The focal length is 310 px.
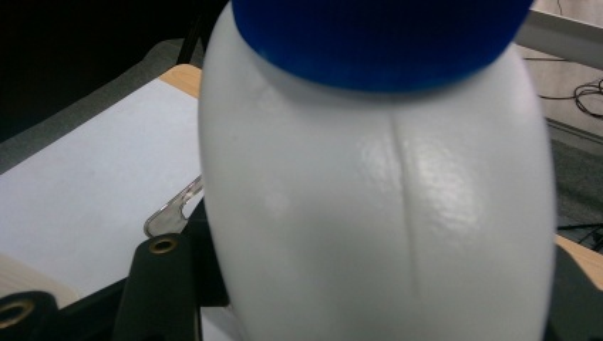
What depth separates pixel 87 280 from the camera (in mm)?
313

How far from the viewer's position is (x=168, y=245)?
76 millimetres

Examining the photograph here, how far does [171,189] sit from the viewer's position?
380 millimetres

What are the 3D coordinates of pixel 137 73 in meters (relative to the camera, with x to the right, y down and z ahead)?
(-0.778, -0.469, 1.466)

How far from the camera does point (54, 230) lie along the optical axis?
344mm

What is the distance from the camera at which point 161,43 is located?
5.267ft

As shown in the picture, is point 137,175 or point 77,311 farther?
point 137,175

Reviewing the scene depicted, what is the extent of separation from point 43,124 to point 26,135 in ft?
0.24

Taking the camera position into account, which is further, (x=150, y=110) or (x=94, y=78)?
(x=94, y=78)

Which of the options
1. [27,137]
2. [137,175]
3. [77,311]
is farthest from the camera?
[27,137]

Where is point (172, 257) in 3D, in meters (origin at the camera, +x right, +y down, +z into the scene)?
(-0.029, 0.020, 0.070)

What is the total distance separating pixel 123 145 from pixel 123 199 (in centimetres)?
9.1

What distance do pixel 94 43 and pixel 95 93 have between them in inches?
8.69

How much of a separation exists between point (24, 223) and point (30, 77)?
1.11m

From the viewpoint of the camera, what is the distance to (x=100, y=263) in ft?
1.06

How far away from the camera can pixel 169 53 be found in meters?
1.56

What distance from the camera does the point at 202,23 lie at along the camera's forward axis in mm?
1379

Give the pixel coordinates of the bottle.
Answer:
[377,198]
